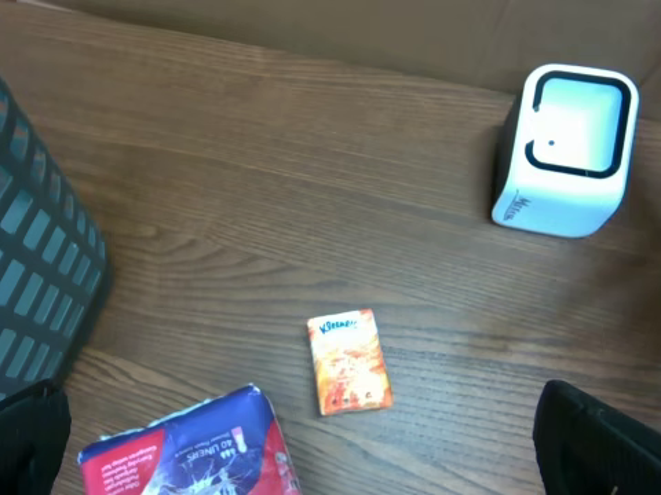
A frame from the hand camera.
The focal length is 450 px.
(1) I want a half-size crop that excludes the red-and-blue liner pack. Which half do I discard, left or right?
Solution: left
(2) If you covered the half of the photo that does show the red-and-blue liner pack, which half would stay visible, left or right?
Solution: right
